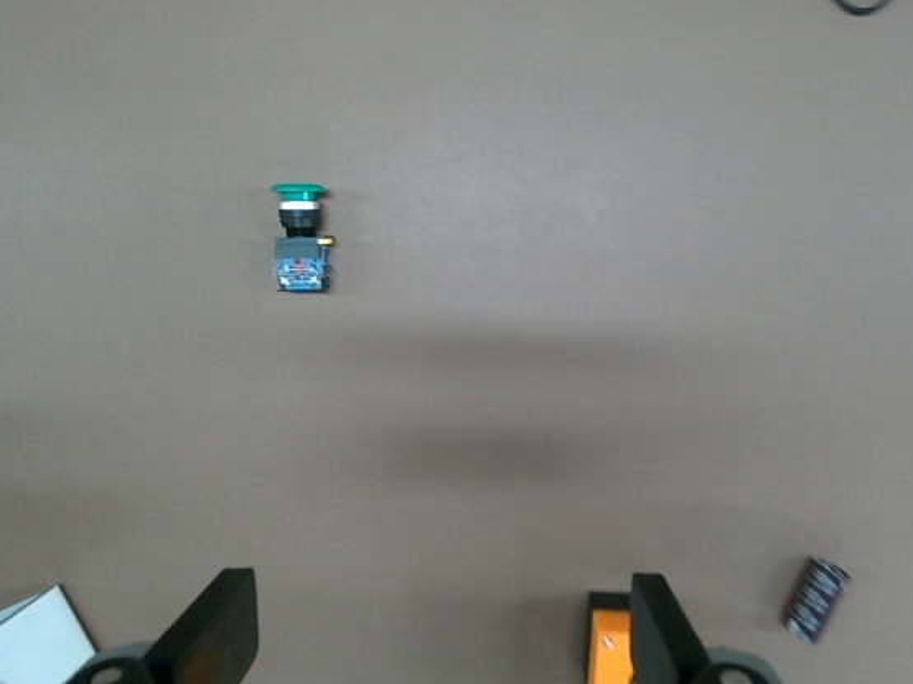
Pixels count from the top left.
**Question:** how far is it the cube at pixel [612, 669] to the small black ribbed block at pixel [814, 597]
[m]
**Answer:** 0.177 m

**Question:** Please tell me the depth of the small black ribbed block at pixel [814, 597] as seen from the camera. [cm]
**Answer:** 50.8 cm

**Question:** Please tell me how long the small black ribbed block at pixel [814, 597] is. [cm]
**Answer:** 6.6 cm

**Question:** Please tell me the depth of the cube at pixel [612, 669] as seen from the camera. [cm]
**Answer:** 47.7 cm

